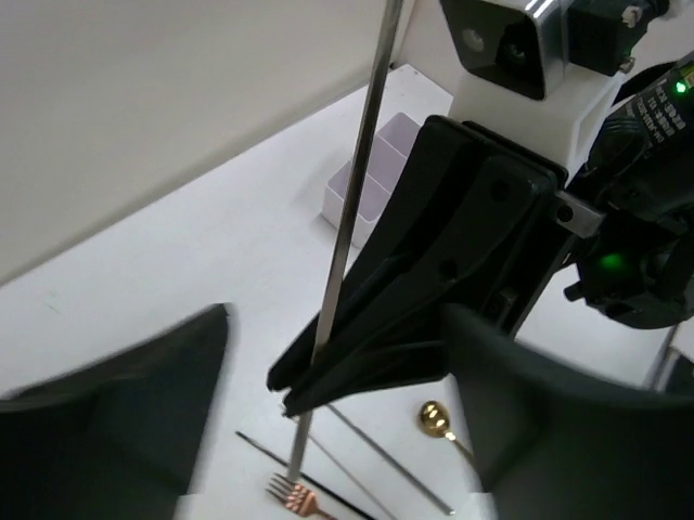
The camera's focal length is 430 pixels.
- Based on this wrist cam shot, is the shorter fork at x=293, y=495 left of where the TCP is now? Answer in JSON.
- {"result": true}
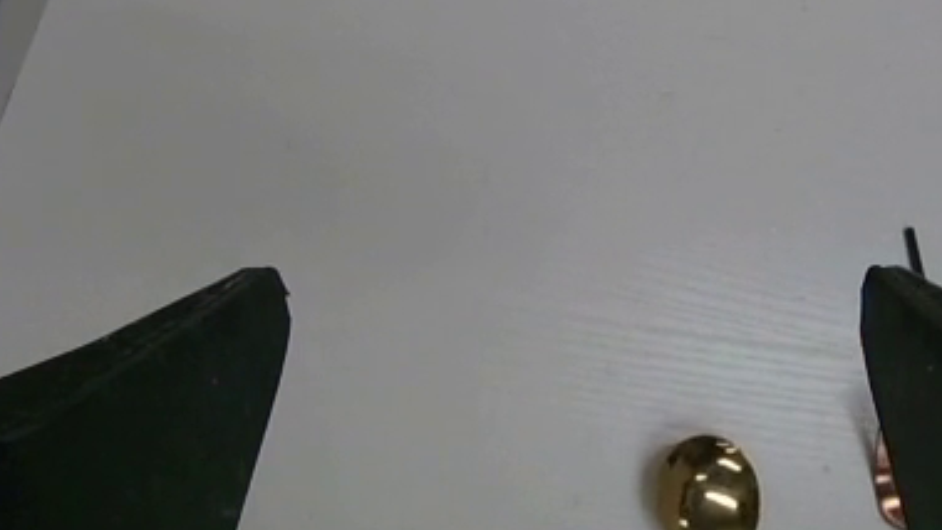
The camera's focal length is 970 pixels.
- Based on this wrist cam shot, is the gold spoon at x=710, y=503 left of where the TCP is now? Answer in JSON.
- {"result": false}
